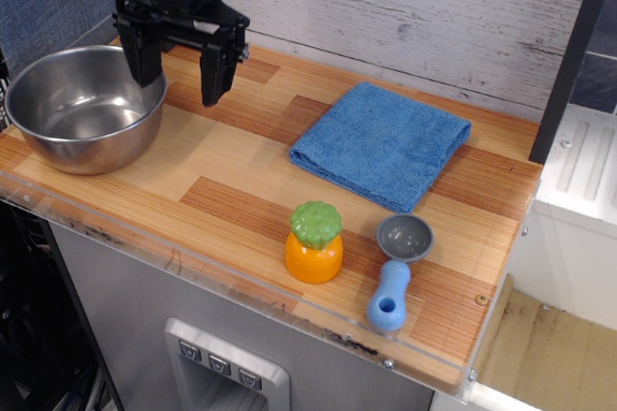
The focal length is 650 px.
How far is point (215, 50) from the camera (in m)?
0.42
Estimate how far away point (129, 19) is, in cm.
44.2
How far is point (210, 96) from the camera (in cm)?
44.7
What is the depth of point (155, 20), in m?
0.45
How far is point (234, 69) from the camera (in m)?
0.45
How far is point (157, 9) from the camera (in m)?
0.42
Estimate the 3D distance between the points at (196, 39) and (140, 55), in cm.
4.9
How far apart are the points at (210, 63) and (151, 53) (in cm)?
6.4
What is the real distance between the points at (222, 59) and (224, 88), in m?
0.04
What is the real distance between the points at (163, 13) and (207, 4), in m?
0.03
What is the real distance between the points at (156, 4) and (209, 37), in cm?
4.0
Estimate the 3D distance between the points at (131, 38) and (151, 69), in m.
0.04
